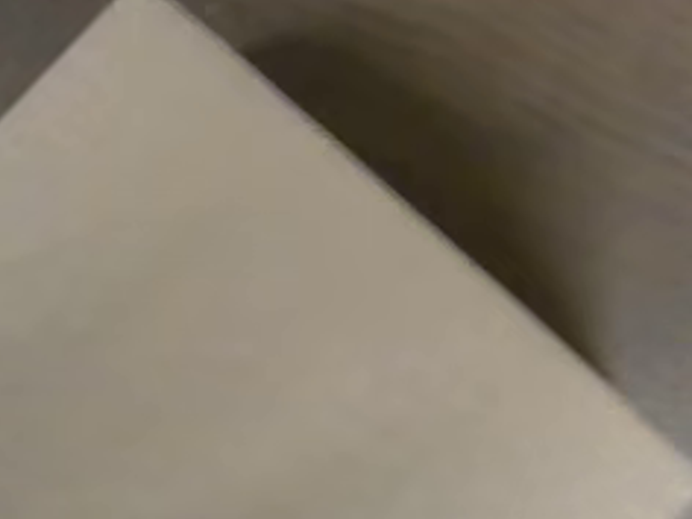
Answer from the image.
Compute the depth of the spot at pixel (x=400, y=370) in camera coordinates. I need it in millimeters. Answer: Somewhere near 249mm.
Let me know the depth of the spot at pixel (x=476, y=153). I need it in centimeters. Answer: Roughly 34.6cm from the viewpoint.
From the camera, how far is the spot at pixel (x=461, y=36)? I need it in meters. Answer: I'd say 0.345m.
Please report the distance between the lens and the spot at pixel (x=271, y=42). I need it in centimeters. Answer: Its depth is about 35.0cm.
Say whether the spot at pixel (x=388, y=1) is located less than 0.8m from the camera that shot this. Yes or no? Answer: Yes.
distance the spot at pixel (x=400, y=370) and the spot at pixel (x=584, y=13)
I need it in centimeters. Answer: Roughly 16.4cm.
